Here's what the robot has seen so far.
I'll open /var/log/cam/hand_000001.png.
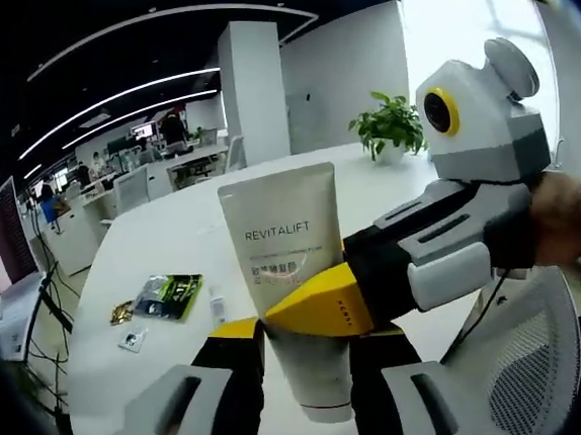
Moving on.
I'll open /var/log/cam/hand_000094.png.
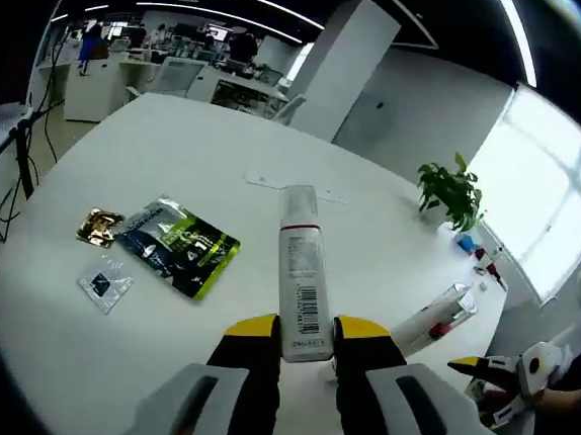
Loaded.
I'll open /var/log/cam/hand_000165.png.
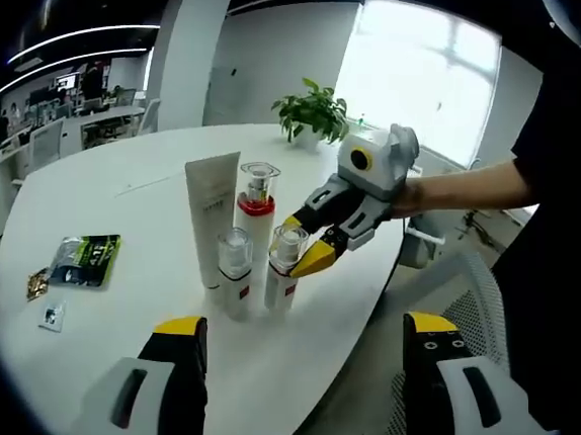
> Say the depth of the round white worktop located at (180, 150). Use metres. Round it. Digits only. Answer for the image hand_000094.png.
0.4
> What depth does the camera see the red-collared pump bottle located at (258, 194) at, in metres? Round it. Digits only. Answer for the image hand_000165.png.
0.2
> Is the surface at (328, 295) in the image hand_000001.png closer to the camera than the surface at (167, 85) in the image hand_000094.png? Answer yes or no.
yes
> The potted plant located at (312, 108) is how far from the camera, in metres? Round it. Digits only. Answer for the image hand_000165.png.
0.9
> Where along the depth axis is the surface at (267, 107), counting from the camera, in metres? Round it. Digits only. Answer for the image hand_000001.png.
2.8
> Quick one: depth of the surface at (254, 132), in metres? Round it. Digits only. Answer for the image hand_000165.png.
1.2
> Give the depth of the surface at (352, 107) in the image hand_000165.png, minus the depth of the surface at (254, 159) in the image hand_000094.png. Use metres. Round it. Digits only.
1.6
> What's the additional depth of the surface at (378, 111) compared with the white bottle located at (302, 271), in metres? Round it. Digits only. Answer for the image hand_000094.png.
2.8
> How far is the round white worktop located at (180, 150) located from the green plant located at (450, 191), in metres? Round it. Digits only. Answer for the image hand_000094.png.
1.0
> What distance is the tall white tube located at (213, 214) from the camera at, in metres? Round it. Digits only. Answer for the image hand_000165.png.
0.2
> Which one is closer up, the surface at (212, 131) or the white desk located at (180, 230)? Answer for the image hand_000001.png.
white desk located at (180, 230)
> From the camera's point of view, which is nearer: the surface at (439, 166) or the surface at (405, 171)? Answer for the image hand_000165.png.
surface at (405, 171)
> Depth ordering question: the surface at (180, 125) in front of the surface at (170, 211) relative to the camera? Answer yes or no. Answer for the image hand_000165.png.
no
